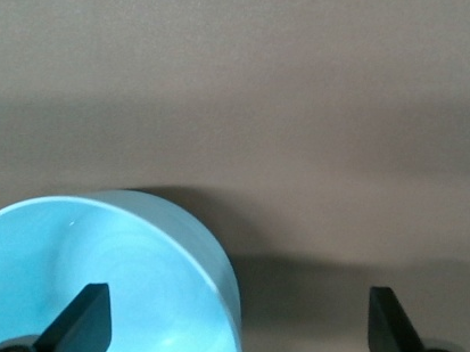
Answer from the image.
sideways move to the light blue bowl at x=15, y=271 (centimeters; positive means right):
-10.0
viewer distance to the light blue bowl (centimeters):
18.8
